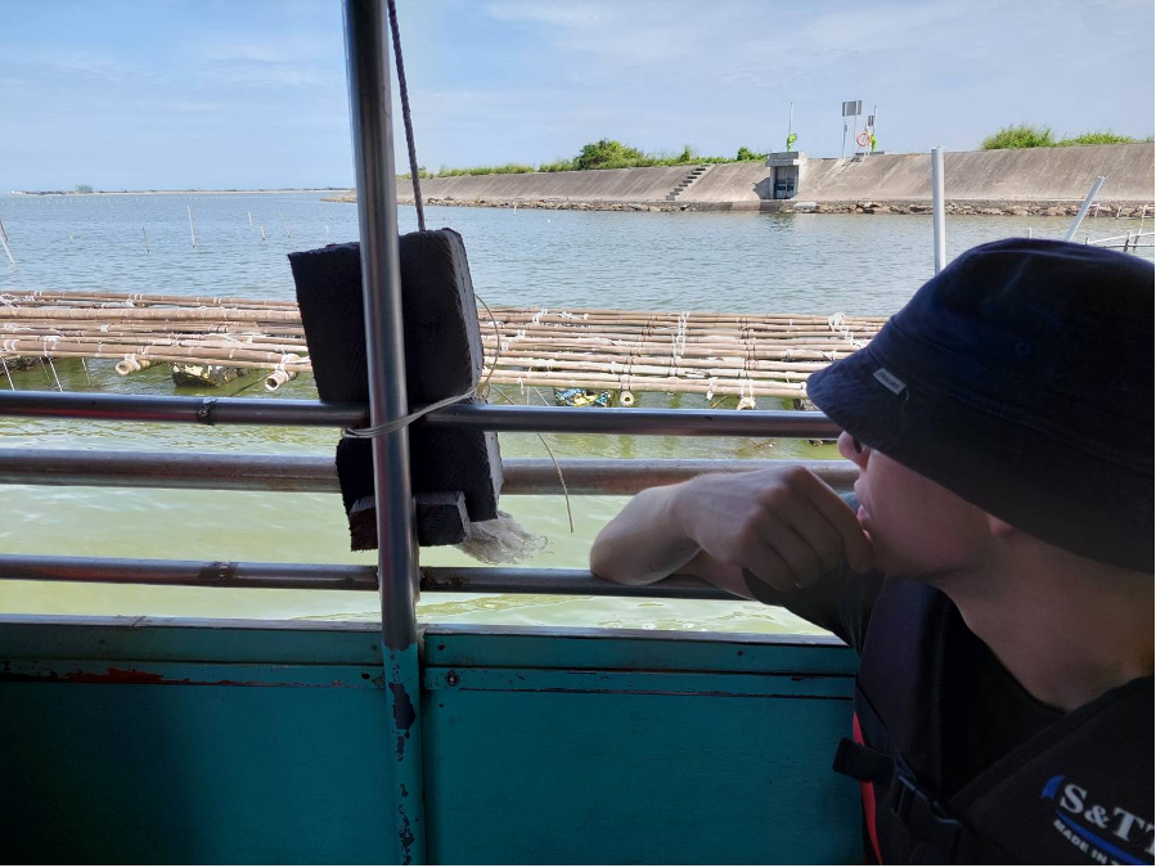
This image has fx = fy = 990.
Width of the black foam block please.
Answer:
0.7 feet
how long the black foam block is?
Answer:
1.4 feet
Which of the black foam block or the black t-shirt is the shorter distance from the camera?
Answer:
the black t-shirt
